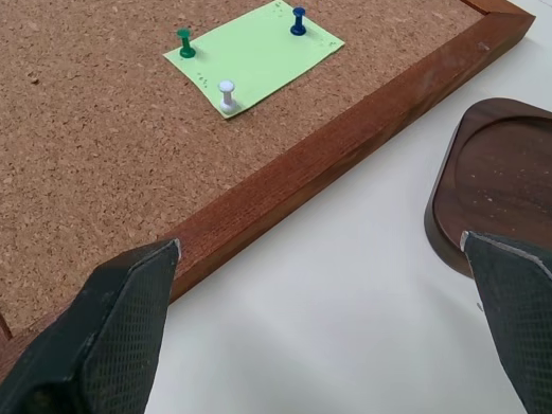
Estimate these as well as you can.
In this picture, how far from the camera is the green note near 254,52?
(1) 20.3 centimeters
(2) 31.6 centimeters

(1) 20.3 centimeters

what's the real distance pixel 434,35 to the green note near 254,52
(1) 14.3 centimeters
(2) 9.5 centimeters

(2) 9.5 centimeters

How far would I have to move to get from pixel 239,341 to pixel 529,222 in a straight line?
(1) 12.2 centimeters
(2) 24.0 centimeters
(3) 47.2 centimeters

(1) 12.2 centimeters

What's the depth to pixel 434,246?
(1) 16.7 centimeters
(2) 29.9 centimeters

(1) 16.7 centimeters

